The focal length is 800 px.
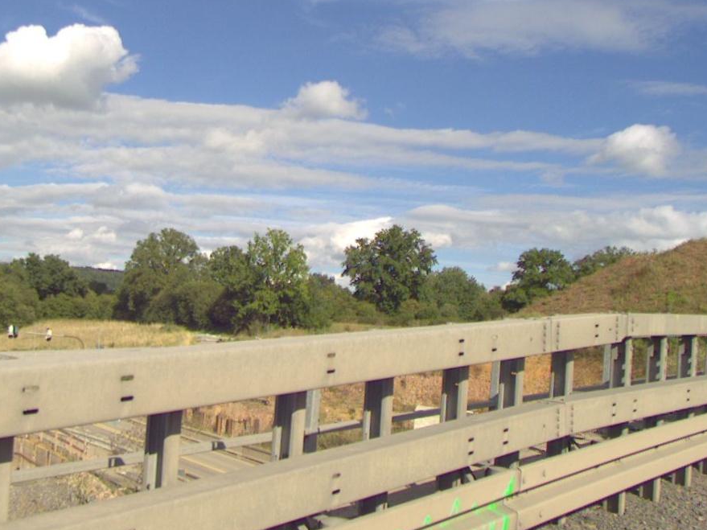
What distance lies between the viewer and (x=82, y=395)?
69.5 meters

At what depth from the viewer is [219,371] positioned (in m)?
74.7

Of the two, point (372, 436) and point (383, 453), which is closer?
point (383, 453)

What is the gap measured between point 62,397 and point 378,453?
39152 millimetres

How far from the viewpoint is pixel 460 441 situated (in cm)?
4738

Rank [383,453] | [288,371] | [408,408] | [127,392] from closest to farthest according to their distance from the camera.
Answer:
[408,408], [383,453], [127,392], [288,371]

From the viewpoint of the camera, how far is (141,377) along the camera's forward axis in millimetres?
68326

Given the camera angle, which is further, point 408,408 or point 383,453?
point 383,453

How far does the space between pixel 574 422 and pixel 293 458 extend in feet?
49.1

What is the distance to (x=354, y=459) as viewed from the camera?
39.5 metres

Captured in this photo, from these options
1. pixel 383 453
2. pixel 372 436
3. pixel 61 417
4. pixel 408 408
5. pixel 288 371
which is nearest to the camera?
pixel 408 408

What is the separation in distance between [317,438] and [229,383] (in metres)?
28.1

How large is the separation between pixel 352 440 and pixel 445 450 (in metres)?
5.04

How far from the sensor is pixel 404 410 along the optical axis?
5.58m

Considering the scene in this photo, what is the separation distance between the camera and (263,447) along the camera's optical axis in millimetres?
45377

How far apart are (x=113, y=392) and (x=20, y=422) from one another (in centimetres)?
1752

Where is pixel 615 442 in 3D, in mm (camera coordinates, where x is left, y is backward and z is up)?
(-2366, -7994, -1590)

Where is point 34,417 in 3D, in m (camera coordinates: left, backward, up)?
(22.98, -54.59, -10.64)

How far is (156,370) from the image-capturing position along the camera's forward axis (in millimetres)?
70514

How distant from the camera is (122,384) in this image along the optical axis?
2684 inches

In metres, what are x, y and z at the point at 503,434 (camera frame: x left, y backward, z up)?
(-9.04, -52.17, -10.16)

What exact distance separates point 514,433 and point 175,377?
102ft

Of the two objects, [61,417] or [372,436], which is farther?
[61,417]
